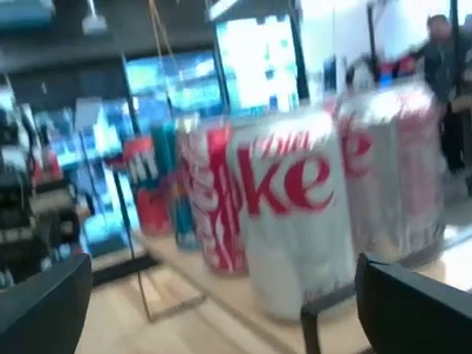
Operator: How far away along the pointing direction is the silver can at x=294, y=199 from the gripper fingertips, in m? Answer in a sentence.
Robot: The silver can at x=294, y=199 lies ahead of the gripper tips, along the gripper axis, by 0.119 meters.
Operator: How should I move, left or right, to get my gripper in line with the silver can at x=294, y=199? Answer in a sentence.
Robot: With the gripper as reference, the silver can at x=294, y=199 sits to the right.
